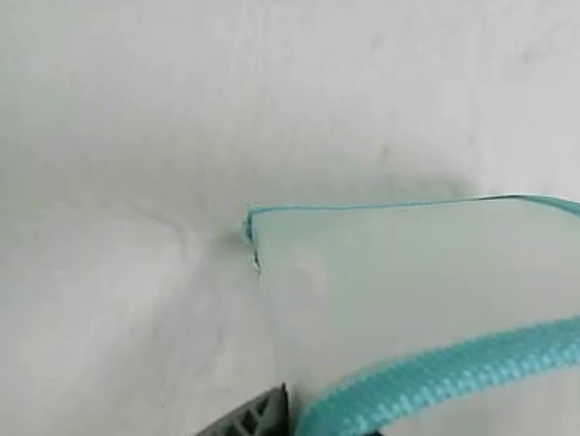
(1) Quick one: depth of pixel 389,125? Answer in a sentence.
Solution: The estimated depth of pixel 389,125 from the camera is 0.316 metres.
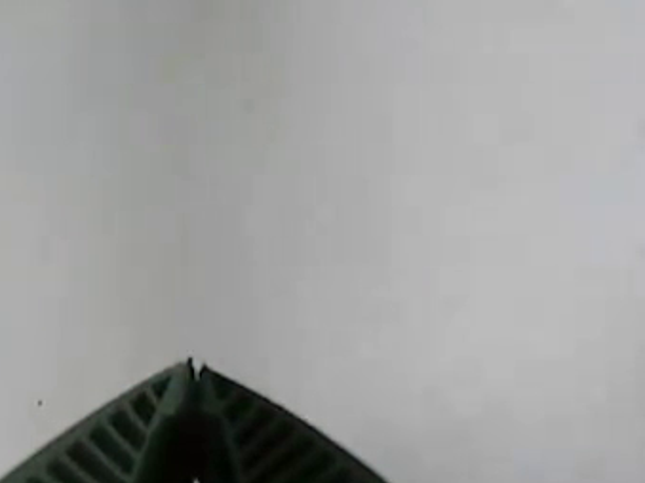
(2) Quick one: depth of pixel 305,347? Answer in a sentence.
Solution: The estimated depth of pixel 305,347 from the camera is 0.250 metres.
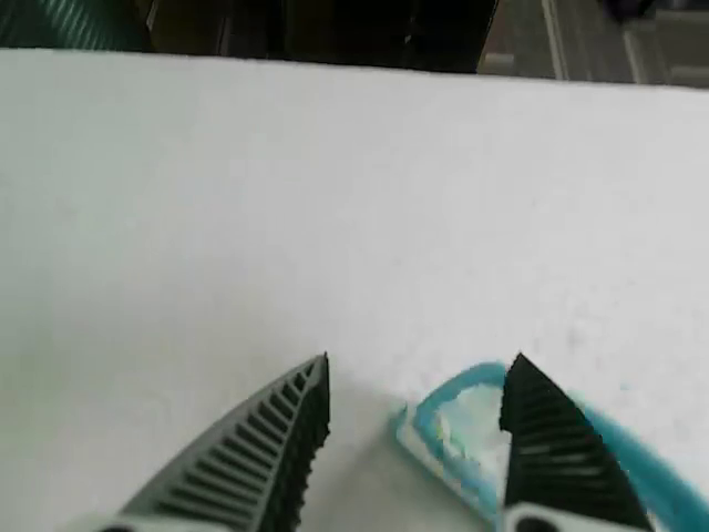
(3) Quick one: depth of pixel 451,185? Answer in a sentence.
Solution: The estimated depth of pixel 451,185 from the camera is 0.398 metres.
